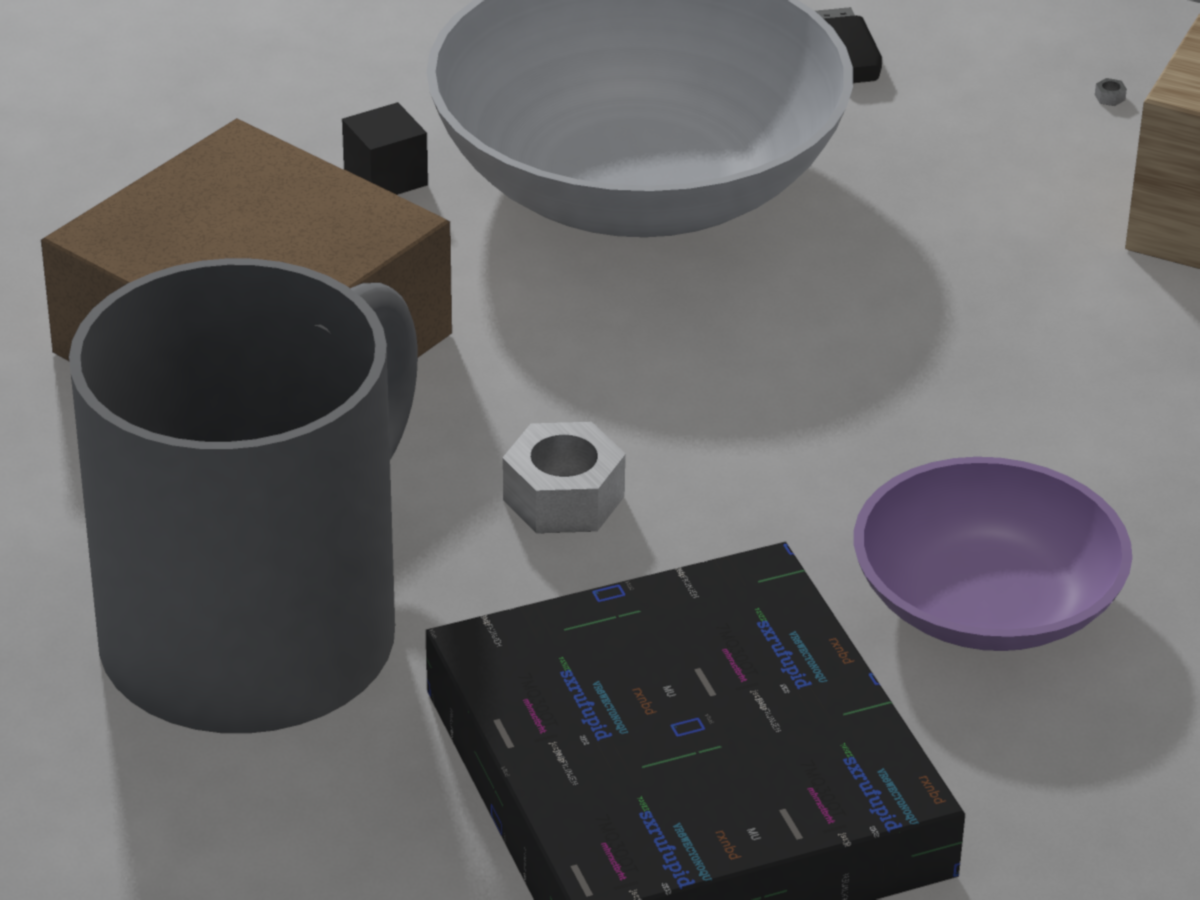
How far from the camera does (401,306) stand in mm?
1035

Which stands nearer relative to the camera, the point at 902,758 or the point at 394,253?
the point at 902,758

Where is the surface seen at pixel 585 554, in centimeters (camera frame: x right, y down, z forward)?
(-0.4, 3.1, 106.9)

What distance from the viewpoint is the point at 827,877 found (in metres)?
0.945

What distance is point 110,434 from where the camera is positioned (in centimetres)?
95.4

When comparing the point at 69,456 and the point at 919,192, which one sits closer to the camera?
the point at 69,456

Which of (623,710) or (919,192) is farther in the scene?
(919,192)

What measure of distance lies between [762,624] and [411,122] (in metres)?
0.280

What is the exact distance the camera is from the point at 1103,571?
1047 millimetres

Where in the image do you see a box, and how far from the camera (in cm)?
(692, 742), 97.0 cm

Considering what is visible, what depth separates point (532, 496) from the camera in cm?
106.9

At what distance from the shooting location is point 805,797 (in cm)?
95.4

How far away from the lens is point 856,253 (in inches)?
46.90

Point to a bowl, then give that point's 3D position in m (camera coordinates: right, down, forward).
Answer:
(640, 105), at (0.014, -0.120, 1.251)

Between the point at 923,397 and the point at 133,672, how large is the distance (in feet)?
0.903

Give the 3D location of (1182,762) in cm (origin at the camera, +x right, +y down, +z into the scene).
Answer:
(16.3, 8.7, 100.3)

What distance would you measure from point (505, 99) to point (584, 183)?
0.100 m

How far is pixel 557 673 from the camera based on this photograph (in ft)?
3.250

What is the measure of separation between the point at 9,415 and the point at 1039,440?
0.321m
